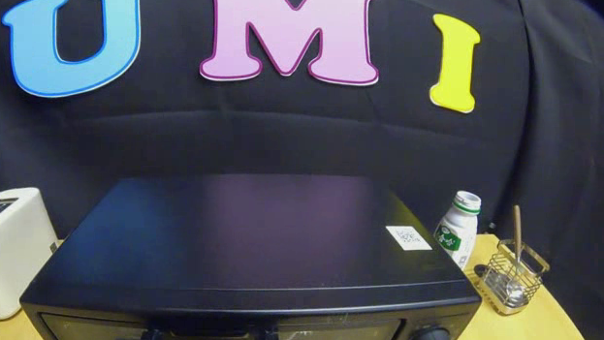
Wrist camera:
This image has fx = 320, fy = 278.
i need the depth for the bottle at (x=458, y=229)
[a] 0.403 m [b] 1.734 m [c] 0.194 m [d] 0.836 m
a
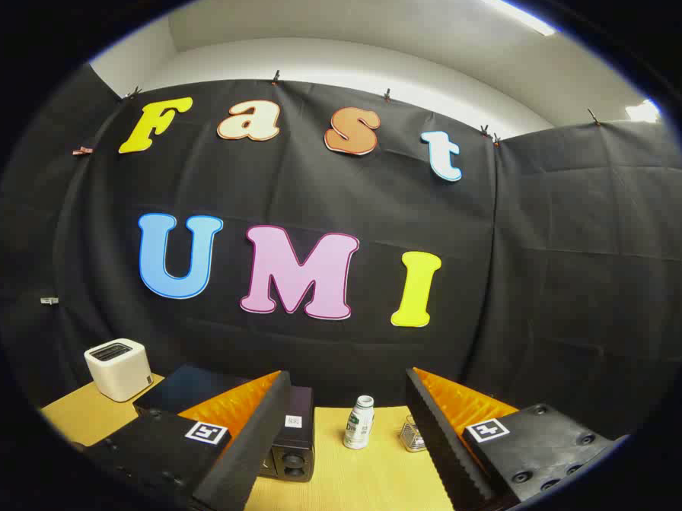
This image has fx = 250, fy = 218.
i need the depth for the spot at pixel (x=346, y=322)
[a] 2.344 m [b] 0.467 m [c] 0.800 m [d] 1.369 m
c
